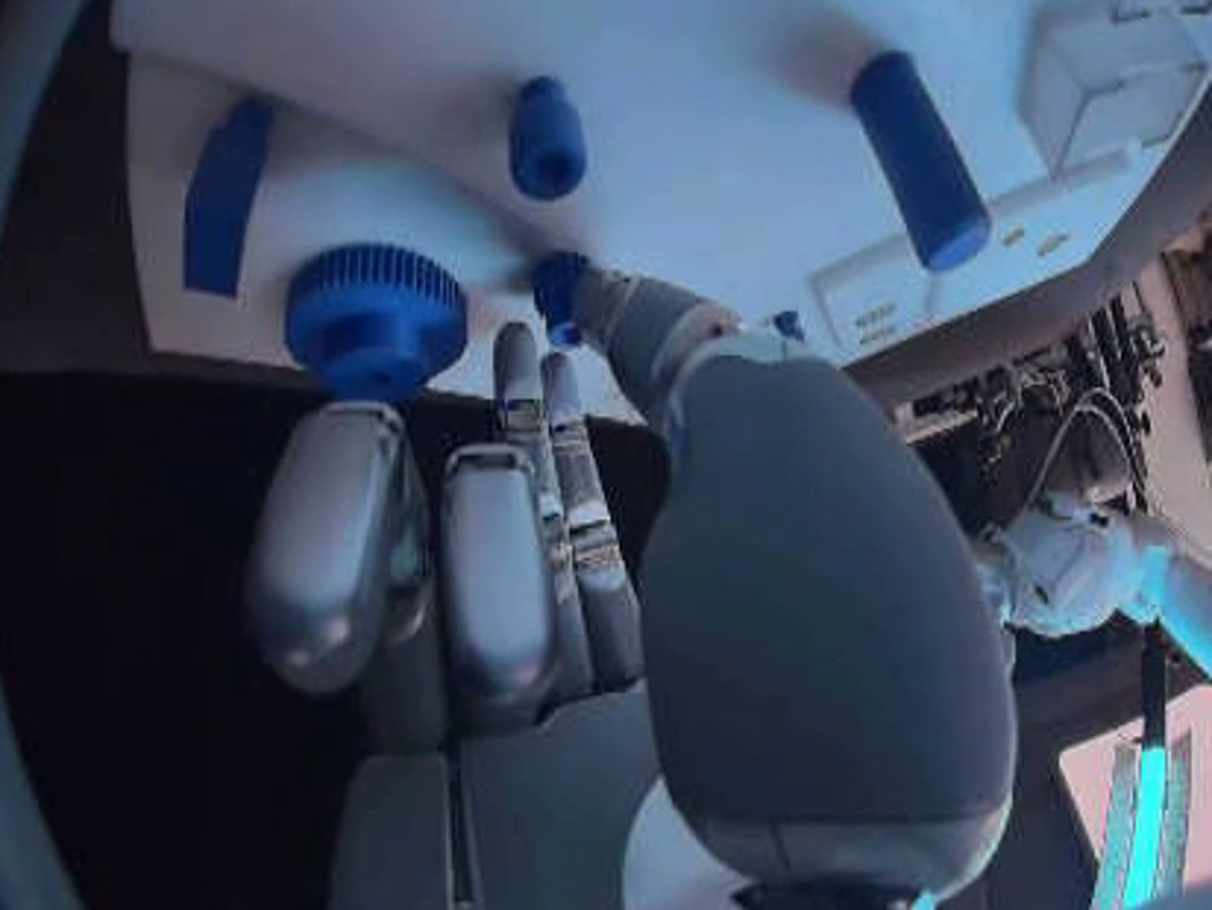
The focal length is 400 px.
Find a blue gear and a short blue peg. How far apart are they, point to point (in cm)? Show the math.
Blue gear: pixel (368, 315), depth: about 9.4 cm
Short blue peg: pixel (547, 139), depth: about 5.4 cm
Offset across the image: about 6.7 cm
Depth offset = 9.4 - 5.4 = 4.0 cm
Total distance = sqrt(offset across the image^2 + depth offset^2) = sqrt(6.7^2 + 4.0^2) = 7.8 cm
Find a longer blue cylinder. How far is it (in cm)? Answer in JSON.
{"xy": [920, 154], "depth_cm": 6.0}
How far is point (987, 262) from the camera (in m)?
0.17
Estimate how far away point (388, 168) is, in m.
0.06
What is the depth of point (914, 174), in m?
0.06
